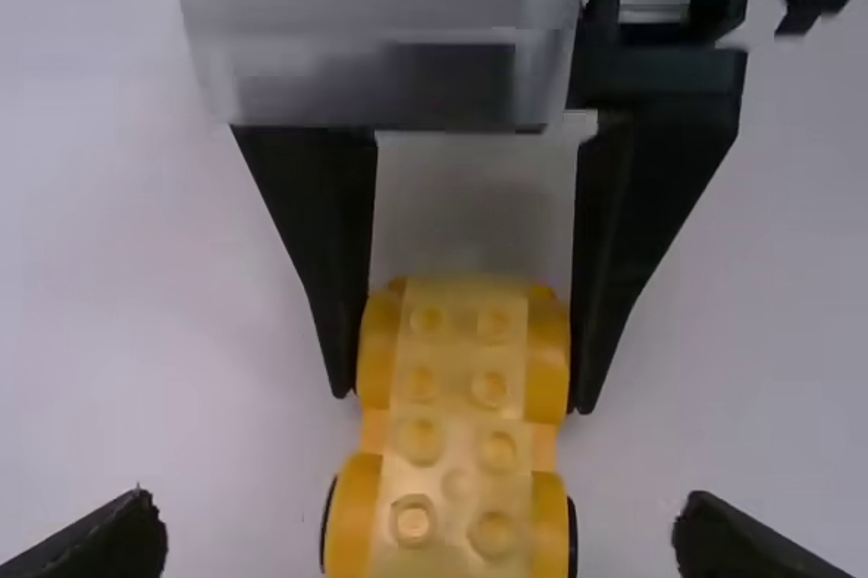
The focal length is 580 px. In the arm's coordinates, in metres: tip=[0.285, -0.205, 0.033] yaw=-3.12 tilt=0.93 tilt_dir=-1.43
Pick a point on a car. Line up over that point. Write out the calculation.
Car: pixel (457, 445)
Spot straight below the gripper: (435, 541)
Gap right in the image ≈ 0.005 m
Gap up in the image ≈ 0.021 m
Image right, in the arm's axes = (cos(yaw), sin(yaw)) = (cos(-3.12), sin(-3.12)) = (-1.000, -0.022)
Image up, in the arm's axes = (-sin(yaw), cos(yaw)) = (0.022, -1.000)
Move = gap right × image right + gap up × image up = 0.005 × (-1.000, -0.022) + 0.021 × (0.022, -1.000) = (-0.005, -0.021) m
New position = tip + move = (0.285, -0.205) + (-0.005, -0.021) = (0.280, -0.226) m
Distance to move = √((-0.005)² + (-0.021)²) = 0.022 m
Already lined up (within 0.02 m)? 0.022 ≥ 0.02, so no
